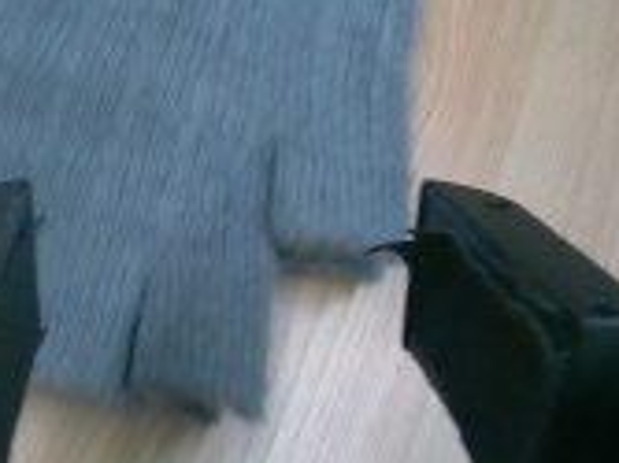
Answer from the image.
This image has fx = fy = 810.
Prompt: The surface at <127, 127> or the surface at <494, 294>: which one is nearer the camera?
Response: The surface at <494, 294>.

Prompt: Out of the surface at <583, 246> and the surface at <168, 242>, which is closer in?
Response: The surface at <168, 242>.

Prompt: Say the depth of the surface at <294, 50>. Answer in cm.
Response: 18.1 centimeters.

Prompt: Estimate the true distance between the surface at <127, 127> and the surface at <583, 246>. Answer in cm.
Response: 11.0 centimeters.

Prompt: How far is the surface at <294, 198> away from the surface at <294, 50>? Answer in cm.
Response: 3.5 centimeters.

Prompt: Where along the depth axis is the surface at <294, 198>, counting from the camera? Answer in cm.
Response: 17.1 centimeters.

Prompt: Please tell me the depth of the surface at <320, 412> as seen from the camera. Answer in cm.
Response: 16.5 centimeters.

Prompt: Quick check: how far is the surface at <168, 242> from the surface at <320, 412>? Answer in cm.
Response: 4.6 centimeters.

